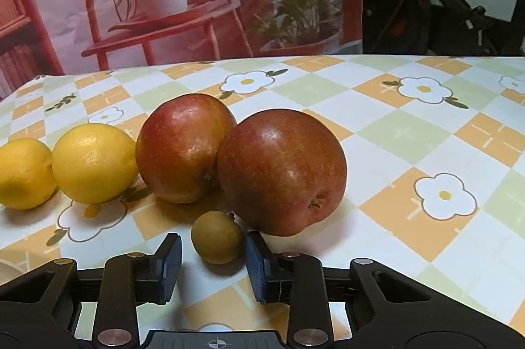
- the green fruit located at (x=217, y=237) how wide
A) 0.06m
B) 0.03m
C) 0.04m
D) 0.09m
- B)
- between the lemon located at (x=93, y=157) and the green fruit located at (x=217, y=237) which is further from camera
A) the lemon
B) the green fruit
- A)
